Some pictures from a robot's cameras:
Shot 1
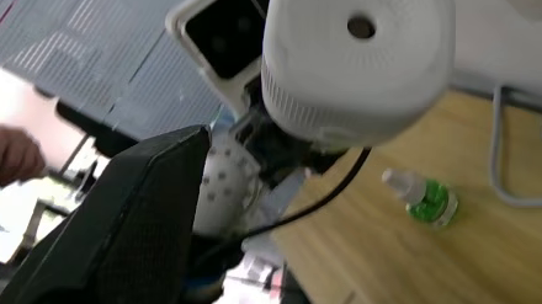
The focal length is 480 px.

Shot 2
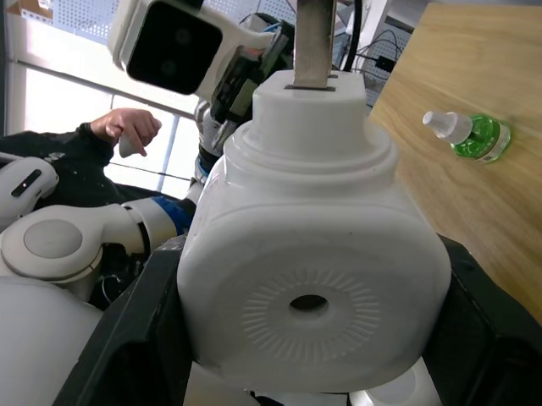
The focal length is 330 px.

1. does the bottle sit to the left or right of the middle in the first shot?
right
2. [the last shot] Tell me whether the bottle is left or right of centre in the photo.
right
